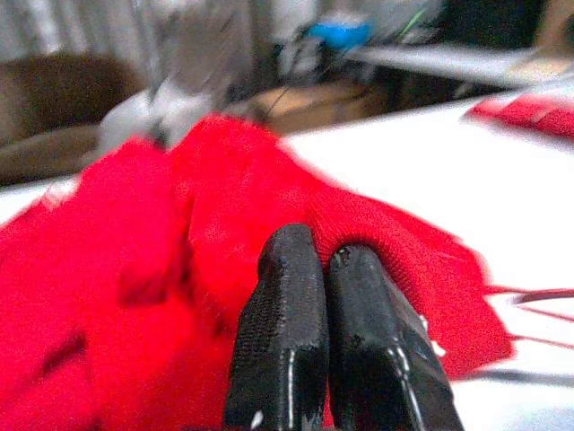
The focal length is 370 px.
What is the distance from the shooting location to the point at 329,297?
7.1cm

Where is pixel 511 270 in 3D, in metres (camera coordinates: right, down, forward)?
(0.180, 0.045, 0.296)

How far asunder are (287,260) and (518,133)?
0.613m

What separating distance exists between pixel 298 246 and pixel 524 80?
0.990m

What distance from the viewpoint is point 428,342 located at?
6.2 cm

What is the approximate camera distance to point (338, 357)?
0.062 meters

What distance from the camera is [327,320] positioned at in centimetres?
6.8

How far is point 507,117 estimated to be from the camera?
0.591m

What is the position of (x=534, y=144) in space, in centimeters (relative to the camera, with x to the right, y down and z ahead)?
(34.9, -10.1, 52.1)

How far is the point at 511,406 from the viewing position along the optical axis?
198 millimetres

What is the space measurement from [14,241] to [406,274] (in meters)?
0.284

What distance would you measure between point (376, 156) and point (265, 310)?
477 millimetres

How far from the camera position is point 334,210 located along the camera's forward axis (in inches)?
3.52

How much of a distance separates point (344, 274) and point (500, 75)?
101.4cm

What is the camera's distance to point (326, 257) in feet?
0.261

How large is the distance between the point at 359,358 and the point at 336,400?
10mm

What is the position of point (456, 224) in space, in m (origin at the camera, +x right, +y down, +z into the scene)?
(0.164, 0.010, 0.358)

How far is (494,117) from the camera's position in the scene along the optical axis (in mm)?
608
